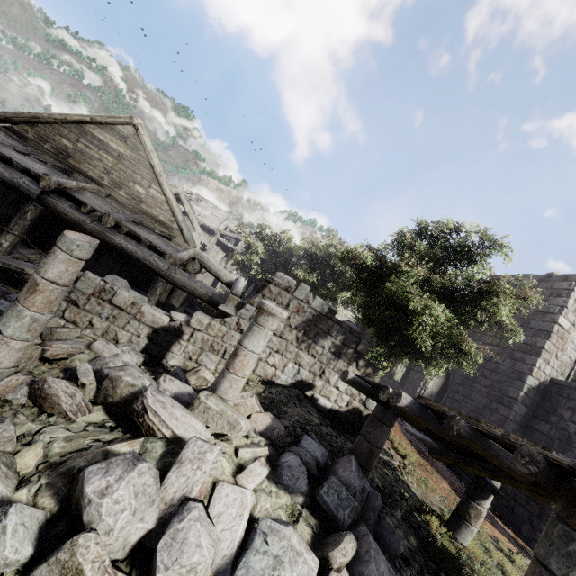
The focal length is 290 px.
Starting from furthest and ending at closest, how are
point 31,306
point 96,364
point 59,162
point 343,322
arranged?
point 59,162 > point 343,322 > point 96,364 > point 31,306

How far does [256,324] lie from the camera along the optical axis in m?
5.54

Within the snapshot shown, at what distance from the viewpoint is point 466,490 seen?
291 inches

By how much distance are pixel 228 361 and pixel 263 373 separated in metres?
2.98

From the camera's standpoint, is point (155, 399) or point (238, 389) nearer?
point (155, 399)

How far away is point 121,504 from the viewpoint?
2.88 metres

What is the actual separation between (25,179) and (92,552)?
1016 cm

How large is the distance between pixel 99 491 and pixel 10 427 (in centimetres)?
177

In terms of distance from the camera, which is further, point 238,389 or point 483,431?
point 238,389

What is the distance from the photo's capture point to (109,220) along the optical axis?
9117 mm

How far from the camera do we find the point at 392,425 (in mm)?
6281

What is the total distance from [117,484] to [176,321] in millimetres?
4916

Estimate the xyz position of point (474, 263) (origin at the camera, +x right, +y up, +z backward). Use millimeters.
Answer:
(6236, 826, -9617)

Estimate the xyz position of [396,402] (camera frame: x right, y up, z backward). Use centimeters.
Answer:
(187, -198, -496)

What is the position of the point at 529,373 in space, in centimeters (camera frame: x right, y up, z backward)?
(1019, -359, -1215)

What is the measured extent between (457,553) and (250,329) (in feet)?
23.3

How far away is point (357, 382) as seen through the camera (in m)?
6.72

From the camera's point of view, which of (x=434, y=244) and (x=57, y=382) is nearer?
(x=57, y=382)

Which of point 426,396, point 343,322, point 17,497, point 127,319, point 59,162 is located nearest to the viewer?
point 17,497

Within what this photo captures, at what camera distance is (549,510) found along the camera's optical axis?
10.3m

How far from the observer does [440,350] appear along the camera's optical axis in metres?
8.24

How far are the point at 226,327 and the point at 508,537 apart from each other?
38.4 feet

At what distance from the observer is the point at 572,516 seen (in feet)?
10.1
